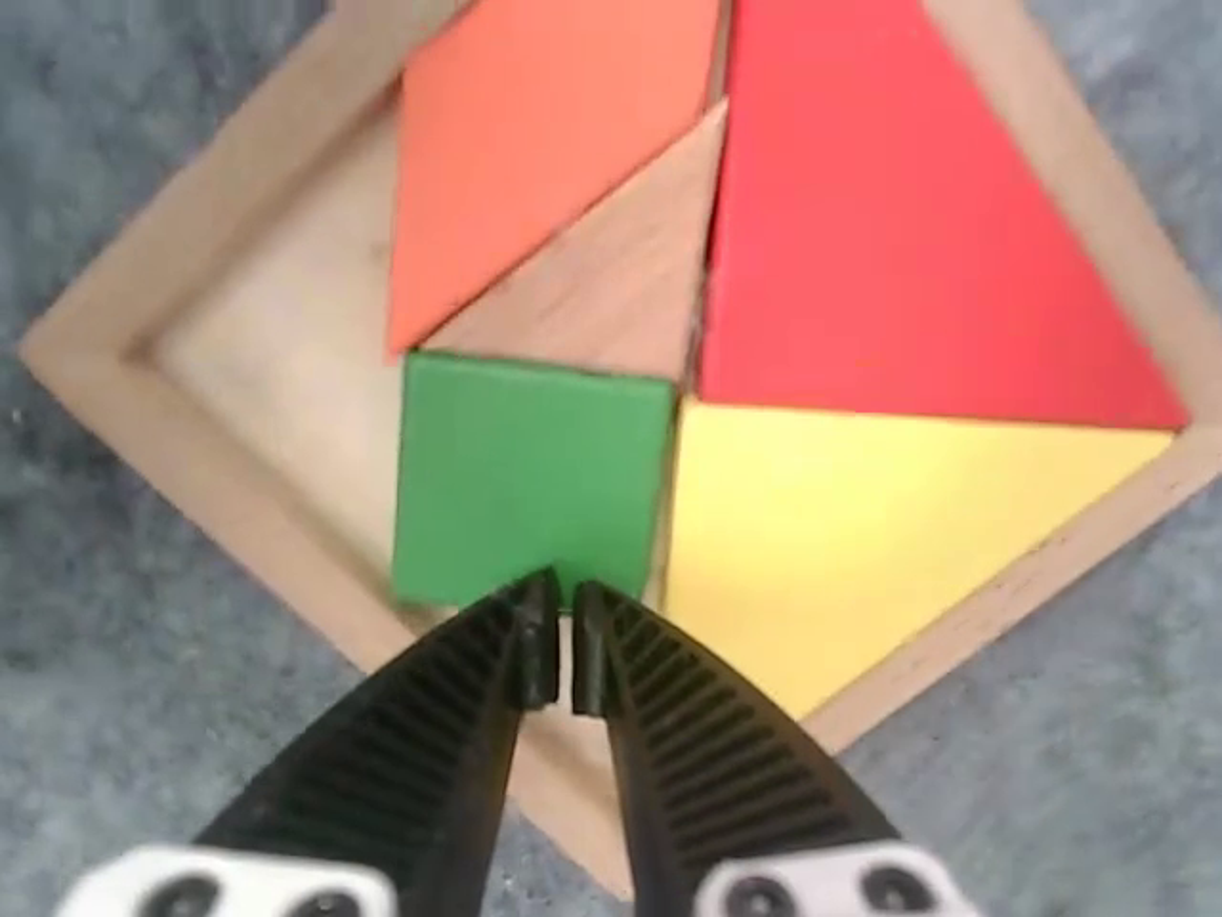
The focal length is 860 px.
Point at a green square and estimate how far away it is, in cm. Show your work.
Pixel: (535, 478)
Opposite edges: (398, 476), (667, 494)
Size in pixels = sqrt((667 - 398)^2 + (494 - 476)^2) = 270 px
Physical size: about 3.7 cm
Depth = focal length * physical size / size in pixels = 860 * 3.7 / 270 = 11.8 cm
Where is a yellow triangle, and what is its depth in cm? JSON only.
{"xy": [860, 535], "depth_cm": 12.0}
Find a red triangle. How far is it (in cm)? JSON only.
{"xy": [898, 228], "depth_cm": 10.9}
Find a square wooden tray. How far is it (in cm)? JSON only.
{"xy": [113, 363], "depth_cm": 11.2}
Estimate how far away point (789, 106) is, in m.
0.104
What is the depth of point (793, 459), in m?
0.117
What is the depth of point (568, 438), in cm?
11.4
